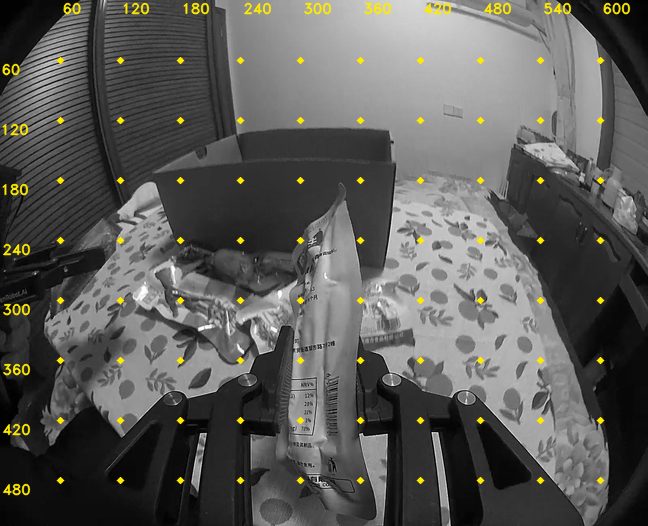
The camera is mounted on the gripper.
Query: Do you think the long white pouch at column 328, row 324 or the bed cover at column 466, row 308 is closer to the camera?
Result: I'd say the long white pouch.
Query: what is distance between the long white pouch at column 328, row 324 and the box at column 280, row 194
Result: Around 7.5 in.
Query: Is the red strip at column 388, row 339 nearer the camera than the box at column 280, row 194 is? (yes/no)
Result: Yes.
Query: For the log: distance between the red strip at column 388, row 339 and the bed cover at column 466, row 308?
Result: That's roughly 3.9 in.
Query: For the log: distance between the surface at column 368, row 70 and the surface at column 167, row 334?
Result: Roughly 85.1 in.
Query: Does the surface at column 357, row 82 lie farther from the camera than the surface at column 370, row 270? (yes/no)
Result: Yes.
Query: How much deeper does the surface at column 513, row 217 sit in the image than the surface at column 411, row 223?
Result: The surface at column 513, row 217 sits 38.7 in further back.
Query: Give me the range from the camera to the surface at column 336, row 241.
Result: Roughly 4.2 in from the viewpoint.
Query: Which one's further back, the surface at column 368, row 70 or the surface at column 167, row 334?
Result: The surface at column 368, row 70 is the farther one.
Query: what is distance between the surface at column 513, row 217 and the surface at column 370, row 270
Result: It's about 68.8 in.
